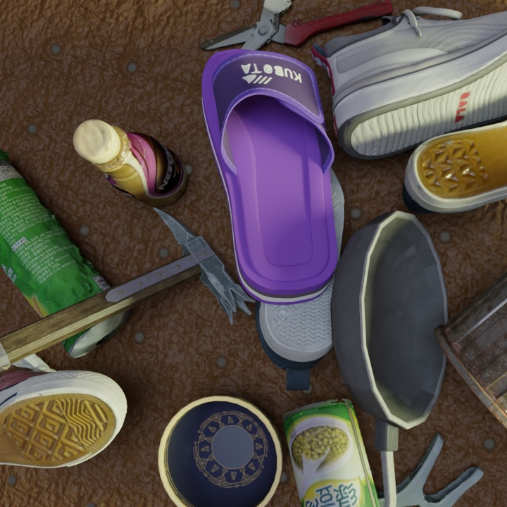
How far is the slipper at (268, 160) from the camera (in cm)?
54.7
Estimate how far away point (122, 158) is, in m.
0.55
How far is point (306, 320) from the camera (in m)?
0.55
